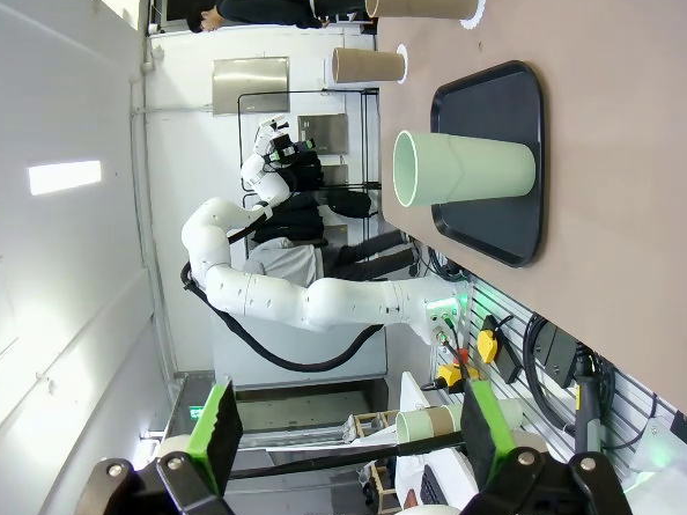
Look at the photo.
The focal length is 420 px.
<question>Please tell me the depth of the mint cup at [465, 170] as seen from the camera. Use feet. Number only.</question>
<answer>1.4</answer>
